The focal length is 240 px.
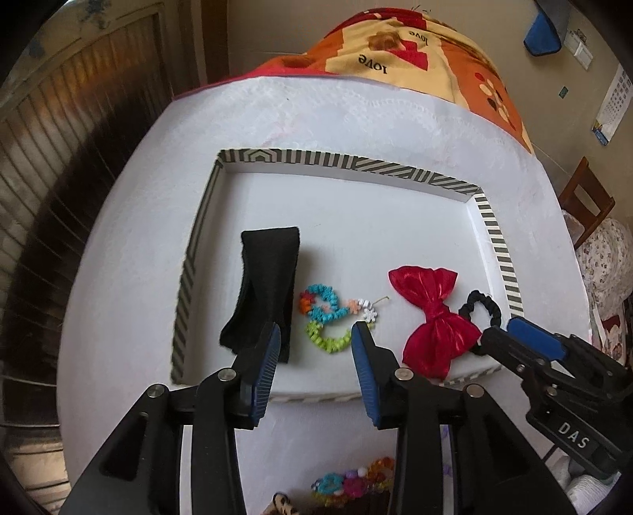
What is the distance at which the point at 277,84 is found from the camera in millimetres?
275

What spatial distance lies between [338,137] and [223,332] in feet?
0.85

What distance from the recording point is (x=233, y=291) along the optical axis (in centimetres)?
20.0

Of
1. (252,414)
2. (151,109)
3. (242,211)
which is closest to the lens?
(252,414)

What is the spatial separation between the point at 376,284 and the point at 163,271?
20.1cm

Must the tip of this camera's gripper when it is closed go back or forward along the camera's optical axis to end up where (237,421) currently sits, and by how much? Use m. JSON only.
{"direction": "back", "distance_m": 0.066}

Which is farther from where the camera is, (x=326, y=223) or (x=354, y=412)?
(x=326, y=223)

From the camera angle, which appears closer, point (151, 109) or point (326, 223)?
point (326, 223)

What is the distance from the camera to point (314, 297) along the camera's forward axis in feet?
0.67

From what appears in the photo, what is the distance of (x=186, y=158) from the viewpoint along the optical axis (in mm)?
253

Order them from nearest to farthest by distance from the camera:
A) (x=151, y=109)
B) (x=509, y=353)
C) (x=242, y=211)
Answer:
1. (x=509, y=353)
2. (x=242, y=211)
3. (x=151, y=109)

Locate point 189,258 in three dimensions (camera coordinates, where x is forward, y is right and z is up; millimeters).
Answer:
(175, -101, 6)

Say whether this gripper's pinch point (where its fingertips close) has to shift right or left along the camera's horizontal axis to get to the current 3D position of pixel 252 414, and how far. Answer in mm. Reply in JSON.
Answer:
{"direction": "left", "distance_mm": 20}

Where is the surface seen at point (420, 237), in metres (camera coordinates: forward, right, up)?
(0.251, 0.115, 0.031)

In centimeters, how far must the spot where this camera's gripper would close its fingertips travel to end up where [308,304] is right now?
6.4

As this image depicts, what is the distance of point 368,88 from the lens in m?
0.29

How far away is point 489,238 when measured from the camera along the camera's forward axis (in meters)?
0.25

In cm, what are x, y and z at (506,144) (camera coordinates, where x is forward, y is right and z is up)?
(30.7, 35.2, 22.4)

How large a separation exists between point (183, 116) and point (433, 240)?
1.257 ft

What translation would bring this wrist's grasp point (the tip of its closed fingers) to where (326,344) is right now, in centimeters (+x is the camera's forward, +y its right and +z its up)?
(5.6, 0.8, -2.8)

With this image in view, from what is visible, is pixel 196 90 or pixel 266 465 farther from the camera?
pixel 196 90

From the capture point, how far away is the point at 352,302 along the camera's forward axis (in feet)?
0.67

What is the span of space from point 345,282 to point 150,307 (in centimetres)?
18.2

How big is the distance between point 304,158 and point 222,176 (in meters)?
0.09

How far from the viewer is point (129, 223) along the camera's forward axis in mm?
209

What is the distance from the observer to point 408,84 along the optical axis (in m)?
0.29

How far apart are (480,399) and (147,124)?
604mm
